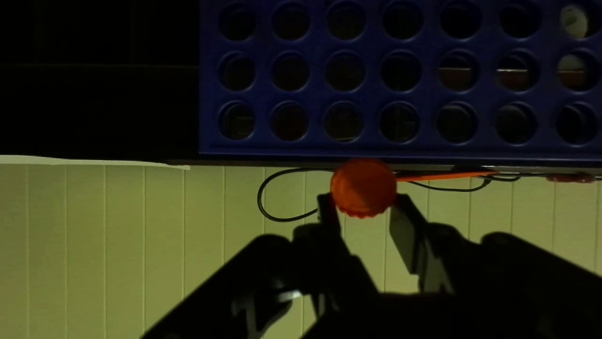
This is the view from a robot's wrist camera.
**Camera distance of the orange disc?**
about 6.3 inches

**How wide must the gripper open to fit around the orange disc?**
about 1.2 inches

**I want to know how far the blue board is from the camera.**
about 8.6 inches

